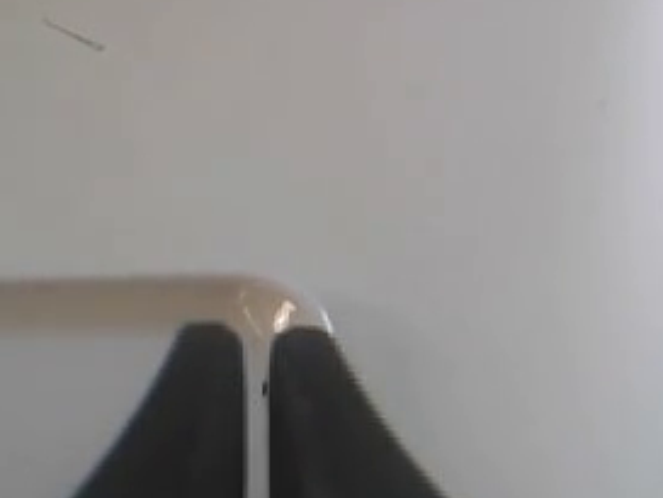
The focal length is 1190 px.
The point at (613, 1) appears at a camera distance of 515 millimetres.
Of the point at (545, 300) and the point at (608, 15), the one sitting further away is the point at (608, 15).
The point at (581, 103) lies at a distance from the point at (608, 15) of about 70 millimetres.
Of the point at (593, 197) and the point at (545, 52), the lower depth value goes to the point at (593, 197).
The distance separating the point at (613, 1) and the point at (593, 197) is roughly 139 millimetres.
Seen from the camera, the point at (355, 163) lies at a depth of 425 millimetres.
Measured from the camera, the point at (581, 103) is 456 millimetres away.
